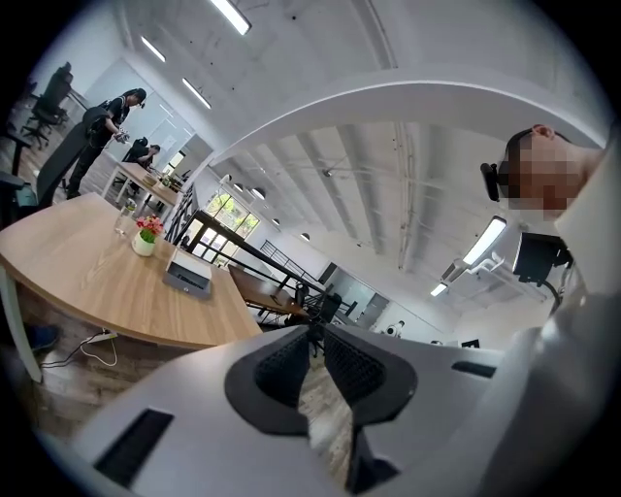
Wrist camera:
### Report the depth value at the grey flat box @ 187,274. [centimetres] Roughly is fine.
The depth is 65 cm.

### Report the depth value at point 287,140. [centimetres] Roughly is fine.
The depth is 352 cm.

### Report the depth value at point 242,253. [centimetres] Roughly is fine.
The depth is 730 cm.

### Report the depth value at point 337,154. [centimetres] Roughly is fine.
The depth is 306 cm.

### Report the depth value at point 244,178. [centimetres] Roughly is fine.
The depth is 631 cm.

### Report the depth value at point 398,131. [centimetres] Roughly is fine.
The depth is 148 cm.

